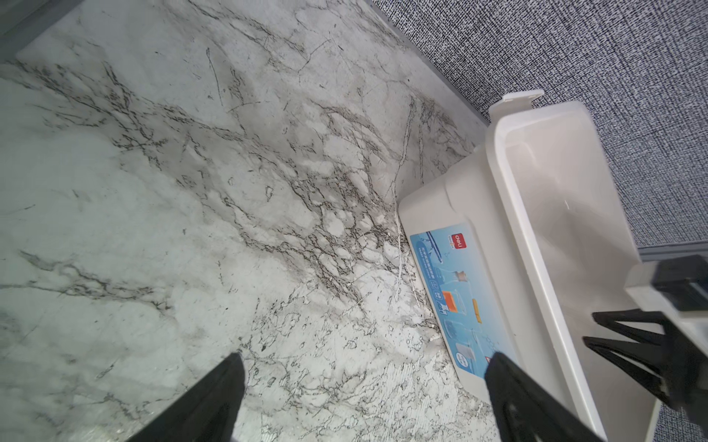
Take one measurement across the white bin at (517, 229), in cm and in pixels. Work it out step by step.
Physical span ≈ 26.3 cm
Edges: (436, 314), (635, 247)
Span in the image = √((635 − 436)² + (314 − 247)²) = 210 px
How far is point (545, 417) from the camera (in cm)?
6.4
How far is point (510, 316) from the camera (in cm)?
23.8
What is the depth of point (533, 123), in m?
0.228
